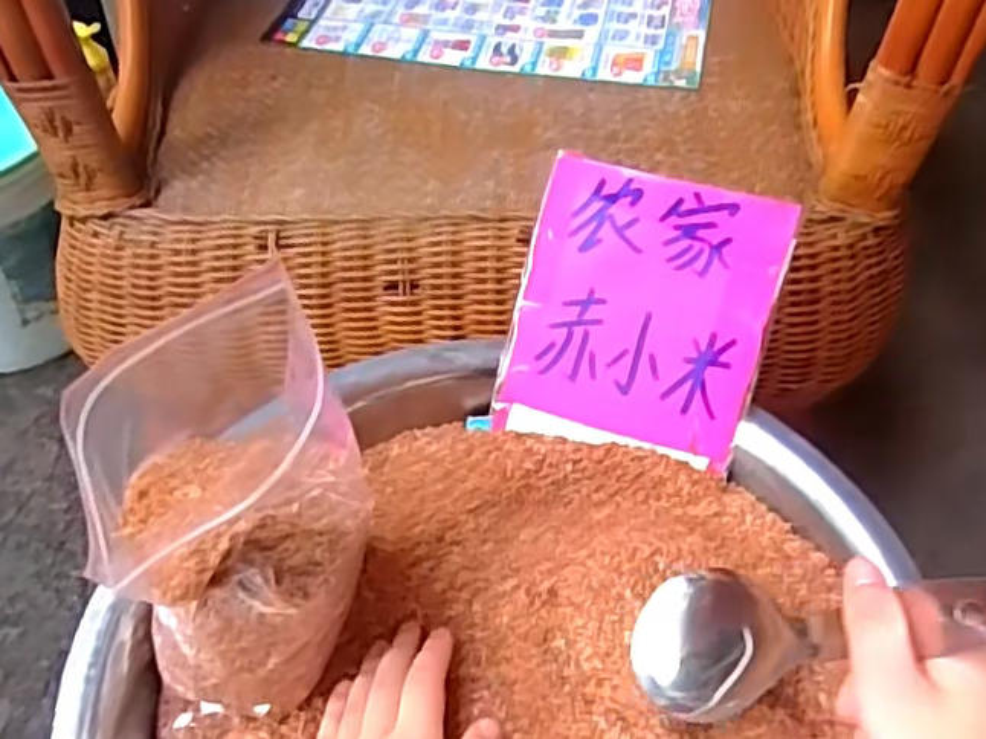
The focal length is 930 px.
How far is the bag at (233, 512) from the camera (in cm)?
42.4
